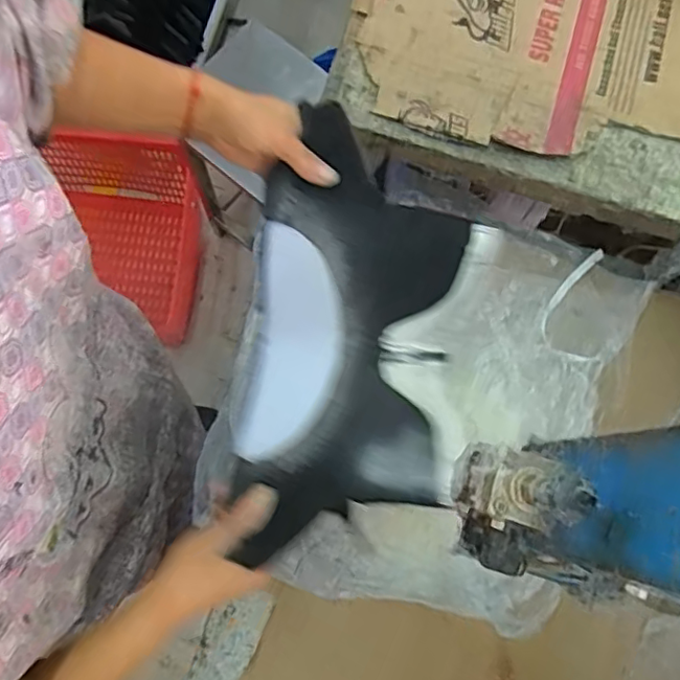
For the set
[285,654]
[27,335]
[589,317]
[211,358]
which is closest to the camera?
[27,335]

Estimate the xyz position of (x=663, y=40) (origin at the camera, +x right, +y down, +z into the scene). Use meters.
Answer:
(0.373, -0.345, 0.708)

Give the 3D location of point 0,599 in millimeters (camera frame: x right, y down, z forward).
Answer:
(-165, 126, 299)

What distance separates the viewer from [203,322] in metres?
1.37

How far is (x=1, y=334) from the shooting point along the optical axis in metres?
0.26

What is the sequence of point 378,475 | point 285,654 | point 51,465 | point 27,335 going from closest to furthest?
point 27,335 → point 51,465 → point 378,475 → point 285,654

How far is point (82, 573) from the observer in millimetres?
396

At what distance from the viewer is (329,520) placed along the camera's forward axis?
65.7cm

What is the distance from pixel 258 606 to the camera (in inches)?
25.61

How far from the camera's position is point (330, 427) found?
491 mm

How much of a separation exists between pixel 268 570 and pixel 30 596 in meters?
0.16

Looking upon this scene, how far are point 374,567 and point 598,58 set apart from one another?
24.31 inches

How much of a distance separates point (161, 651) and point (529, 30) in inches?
47.92

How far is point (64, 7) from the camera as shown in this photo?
1.294 ft

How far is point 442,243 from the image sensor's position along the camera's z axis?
49.6 cm

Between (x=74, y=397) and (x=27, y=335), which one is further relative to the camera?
(x=74, y=397)

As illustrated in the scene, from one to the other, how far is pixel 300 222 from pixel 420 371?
15.7cm

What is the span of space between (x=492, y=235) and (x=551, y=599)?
1.298ft

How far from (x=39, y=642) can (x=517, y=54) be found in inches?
27.67

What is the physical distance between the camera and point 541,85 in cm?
68.2

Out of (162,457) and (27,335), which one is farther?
(162,457)

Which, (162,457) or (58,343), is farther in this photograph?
(162,457)

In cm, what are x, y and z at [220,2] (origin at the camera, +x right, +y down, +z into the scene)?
(-26.4, -74.4, 135.6)
